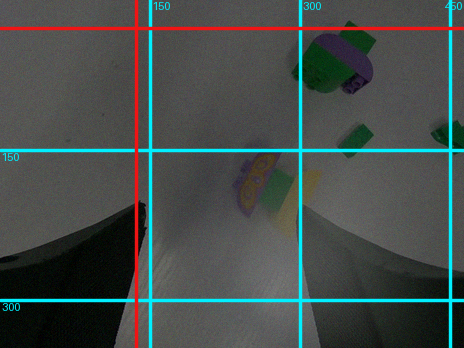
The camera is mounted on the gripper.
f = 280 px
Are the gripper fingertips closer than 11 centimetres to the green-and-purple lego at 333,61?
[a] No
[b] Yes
[a] No
